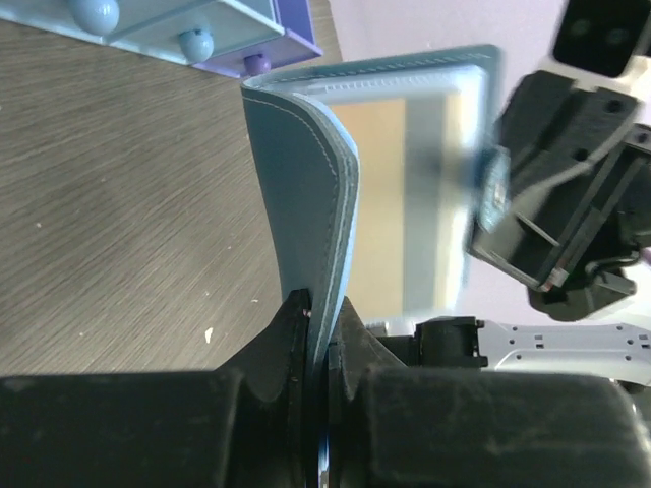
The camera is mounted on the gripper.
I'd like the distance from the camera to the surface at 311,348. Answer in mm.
About 93 mm.
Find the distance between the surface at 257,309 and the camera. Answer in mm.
About 353 mm.
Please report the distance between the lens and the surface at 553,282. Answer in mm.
About 227 mm.
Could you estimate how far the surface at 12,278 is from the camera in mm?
About 176 mm.
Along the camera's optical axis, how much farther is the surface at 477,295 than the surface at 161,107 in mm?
About 578 mm.
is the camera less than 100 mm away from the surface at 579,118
Nope.
